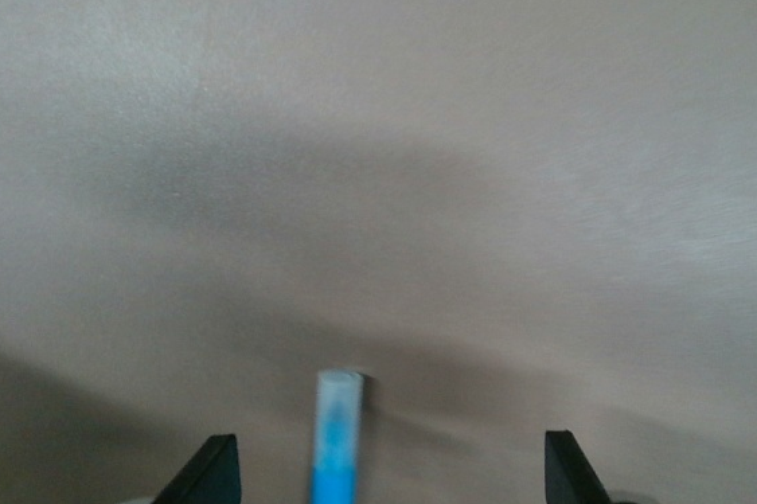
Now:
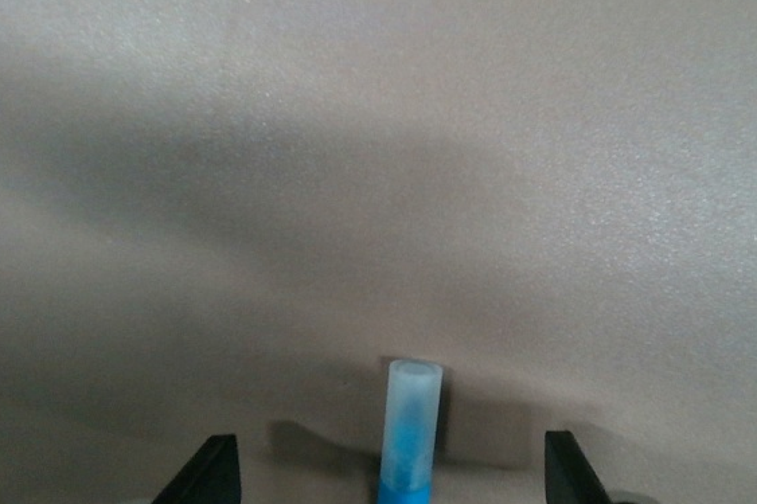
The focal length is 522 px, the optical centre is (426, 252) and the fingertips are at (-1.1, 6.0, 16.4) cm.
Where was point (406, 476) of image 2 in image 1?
[332, 463]
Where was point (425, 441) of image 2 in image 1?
[348, 435]
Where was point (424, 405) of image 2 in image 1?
[347, 406]
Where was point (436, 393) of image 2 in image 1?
[357, 395]
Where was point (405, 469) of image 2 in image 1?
[331, 458]
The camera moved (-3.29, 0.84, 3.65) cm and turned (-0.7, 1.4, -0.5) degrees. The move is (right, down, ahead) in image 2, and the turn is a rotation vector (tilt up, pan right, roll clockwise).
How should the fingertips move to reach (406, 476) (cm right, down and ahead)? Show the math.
In image 1: (332, 463)
Lens distortion: small
Without the rotation = (332, 463) rotated by (0.7, -1.4, 0.5) degrees = (317, 456)
Parallax in x = 317 − 406 = -89 px
Pixels from centre = 317 − 426 = -109 px
Depth = (focal length × move right − pixels from centre × move ahead) / parallax = (522 × (-3.29) − (-109) × 3.65) / (-89) = (-1717.38 − (-397.85)) / (-89) = -1319.53 / (-89) = 14.8 cm
Right of the camera = (x − centre x) × depth / focal length = (406 − 426) × 14.8 / 522 = -0.6 cm
Down from the camera = (y − centre y) × depth / focal length = (476 − 252) × 14.8 / 522 = 6.4 cm
Offset = (right, down, depth) − fingertips = (-0.6, 6.4, 14.8) − (-1.1, 6.0, 16.4) = (0.5, 0.4, -1.6) cm
Would the fingertips close on that exact spot? yes
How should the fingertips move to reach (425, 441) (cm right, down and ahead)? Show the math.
In image 1: (348, 435)
Lens distortion: small
Without the rotation = (348, 435) rotated by (0.7, -1.4, 0.5) degrees = (334, 428)
Parallax in x = 334 − 425 = -91 px
Pixels from centre = 334 − 426 = -92 px
Depth = (focal length × move right − pixels from centre × move ahead) / parallax = (522 × (-3.29) − (-92) × 3.65) / (-91) = (-1717.38 − (-335.8)) / (-91) = -1381.58 / (-91) = 15.2 cm
Right of the camera = (x − centre x) × depth / focal length = (425 − 426) × 15.2 / 522 = 0.0 cm
Down from the camera = (y − centre y) × depth / focal length = (441 − 252) × 15.2 / 522 = 5.5 cm
Offset = (right, down, depth) − fingertips = (0.0, 5.5, 15.2) − (-1.1, 6.0, 16.4) = (1.1, -0.5, -1.2) cm
Would the fingertips close on that exact spot? yes
